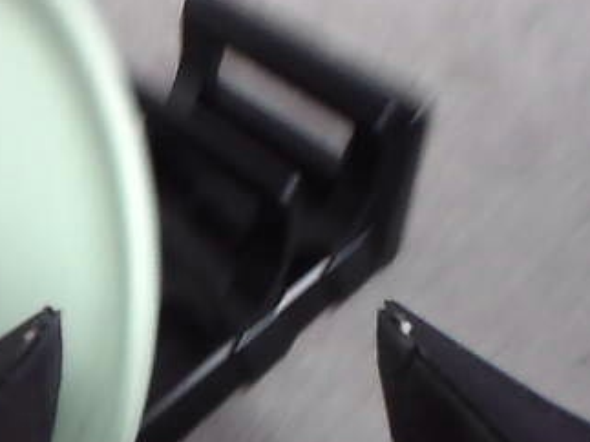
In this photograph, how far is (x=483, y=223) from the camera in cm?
36.5

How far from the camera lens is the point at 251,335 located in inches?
11.48

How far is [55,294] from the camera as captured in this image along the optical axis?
0.659 feet

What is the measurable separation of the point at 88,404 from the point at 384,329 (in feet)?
0.308

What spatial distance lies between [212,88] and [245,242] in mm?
78

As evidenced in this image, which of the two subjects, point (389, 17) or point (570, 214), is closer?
point (570, 214)

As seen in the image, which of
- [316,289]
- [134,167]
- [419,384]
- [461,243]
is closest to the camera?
[419,384]

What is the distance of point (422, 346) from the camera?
11.7cm

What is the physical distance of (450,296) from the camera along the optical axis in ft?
1.107

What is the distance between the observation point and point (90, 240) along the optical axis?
7.72 inches

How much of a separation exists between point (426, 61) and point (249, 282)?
7.86 inches

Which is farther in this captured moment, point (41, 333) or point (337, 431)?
point (337, 431)

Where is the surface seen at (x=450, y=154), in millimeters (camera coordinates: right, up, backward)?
(72, 31, -394)

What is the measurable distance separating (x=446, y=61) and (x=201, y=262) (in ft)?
0.668

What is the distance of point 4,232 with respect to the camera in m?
0.208

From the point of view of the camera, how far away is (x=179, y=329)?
294 millimetres

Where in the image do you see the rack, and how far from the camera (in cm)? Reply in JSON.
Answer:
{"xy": [298, 185], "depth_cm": 26.9}

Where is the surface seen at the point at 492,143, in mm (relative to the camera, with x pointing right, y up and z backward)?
(93, 37, -401)
